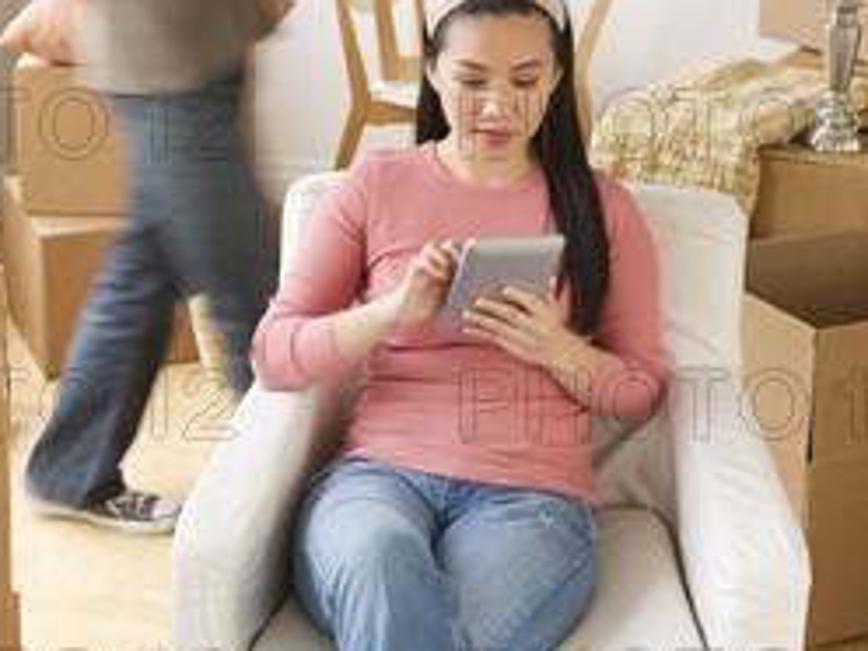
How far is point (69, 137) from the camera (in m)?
3.564
